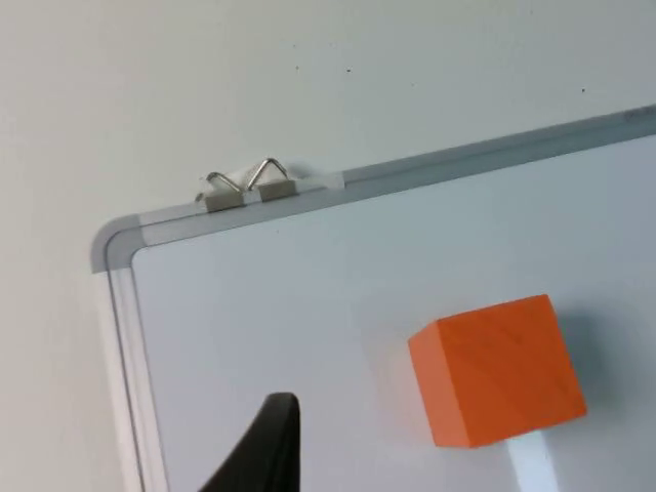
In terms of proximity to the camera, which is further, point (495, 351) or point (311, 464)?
point (311, 464)

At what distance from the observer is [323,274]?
0.316 metres

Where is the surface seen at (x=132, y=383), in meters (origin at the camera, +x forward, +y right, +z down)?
(0.291, -0.091, 0.058)

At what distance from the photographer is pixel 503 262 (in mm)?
328

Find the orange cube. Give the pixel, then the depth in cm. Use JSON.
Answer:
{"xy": [498, 372], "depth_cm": 25.2}

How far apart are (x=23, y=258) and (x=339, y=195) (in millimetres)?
160

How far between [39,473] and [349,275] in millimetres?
166

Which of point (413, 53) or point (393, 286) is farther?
point (413, 53)

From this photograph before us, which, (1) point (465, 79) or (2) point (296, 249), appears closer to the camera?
(2) point (296, 249)

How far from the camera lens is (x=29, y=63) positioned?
345 mm

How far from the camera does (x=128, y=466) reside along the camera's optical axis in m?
0.281

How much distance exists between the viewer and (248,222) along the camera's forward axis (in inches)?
12.66

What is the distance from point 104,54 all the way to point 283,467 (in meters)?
0.325

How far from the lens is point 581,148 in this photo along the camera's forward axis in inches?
14.08

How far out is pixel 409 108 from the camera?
0.362 metres

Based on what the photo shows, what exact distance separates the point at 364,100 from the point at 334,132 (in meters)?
0.028

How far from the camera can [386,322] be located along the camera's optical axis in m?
0.311

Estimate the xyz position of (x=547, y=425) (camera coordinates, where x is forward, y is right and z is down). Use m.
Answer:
(0.245, 0.084, 0.065)
